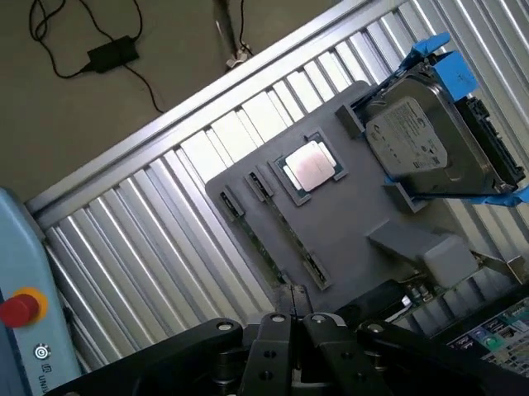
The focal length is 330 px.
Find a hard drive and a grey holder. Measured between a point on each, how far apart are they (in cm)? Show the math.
Hard drive: pixel (430, 139), depth ≈ 23.5 cm
Grey holder: pixel (347, 222), depth ≈ 34.9 cm
Difference in the image plane ≈ 7.4 cm
Depth difference = 34.9 − 23.5 = 11.4 cm
Distance = √(difference in the image plane² + depth difference²) = √(7.4² + 11.4²) = 13.6 cm
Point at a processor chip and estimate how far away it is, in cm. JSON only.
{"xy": [310, 167], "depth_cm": 33.3}
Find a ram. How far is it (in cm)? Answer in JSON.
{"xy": [266, 256], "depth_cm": 34.9}
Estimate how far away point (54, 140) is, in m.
1.19
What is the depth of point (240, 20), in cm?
116.1
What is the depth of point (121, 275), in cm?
35.8
